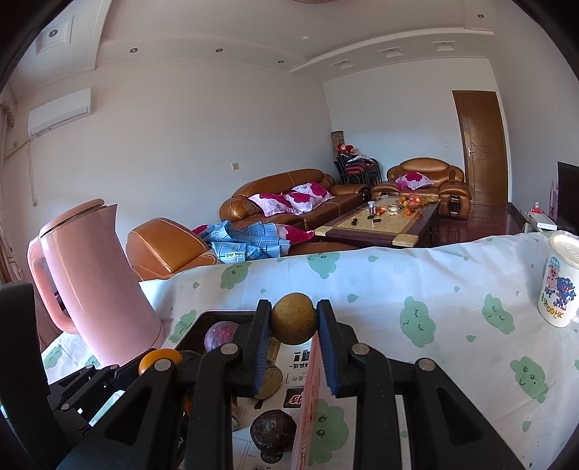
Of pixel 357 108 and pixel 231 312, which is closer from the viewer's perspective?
pixel 231 312

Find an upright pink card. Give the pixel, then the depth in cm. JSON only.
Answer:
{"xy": [308, 391], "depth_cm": 14.4}

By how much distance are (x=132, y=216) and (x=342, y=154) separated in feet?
11.71

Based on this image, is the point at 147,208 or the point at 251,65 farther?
the point at 251,65

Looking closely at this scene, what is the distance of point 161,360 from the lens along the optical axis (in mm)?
66

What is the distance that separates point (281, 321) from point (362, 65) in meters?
4.71

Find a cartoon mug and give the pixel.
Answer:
[559, 282]

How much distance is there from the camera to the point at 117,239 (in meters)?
0.25

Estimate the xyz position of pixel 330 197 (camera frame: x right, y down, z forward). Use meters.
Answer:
(0.549, -0.732, 3.073)

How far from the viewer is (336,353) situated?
3.08 inches

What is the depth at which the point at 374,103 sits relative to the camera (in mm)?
3389

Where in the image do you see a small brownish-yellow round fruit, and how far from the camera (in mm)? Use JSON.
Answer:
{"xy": [294, 318], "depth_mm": 105}

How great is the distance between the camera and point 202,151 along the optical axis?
7.706 ft

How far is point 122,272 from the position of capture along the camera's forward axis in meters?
0.24

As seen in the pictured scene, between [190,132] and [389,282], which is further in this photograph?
[190,132]

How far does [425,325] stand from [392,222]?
4.795ft

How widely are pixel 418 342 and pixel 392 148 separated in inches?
168.40

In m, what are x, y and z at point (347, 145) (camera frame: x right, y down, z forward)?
(1.107, -2.088, 4.045)

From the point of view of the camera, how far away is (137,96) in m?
1.57

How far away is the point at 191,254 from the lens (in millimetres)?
1116
